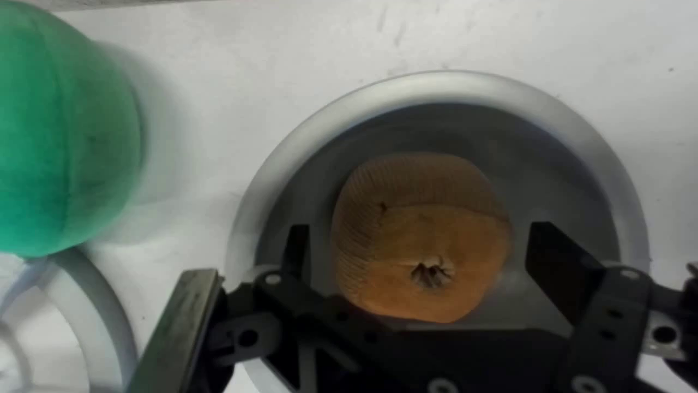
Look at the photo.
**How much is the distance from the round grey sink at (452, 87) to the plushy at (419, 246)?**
approx. 2.2 inches

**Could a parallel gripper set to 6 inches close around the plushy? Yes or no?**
yes

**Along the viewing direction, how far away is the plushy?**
approx. 5.5 inches

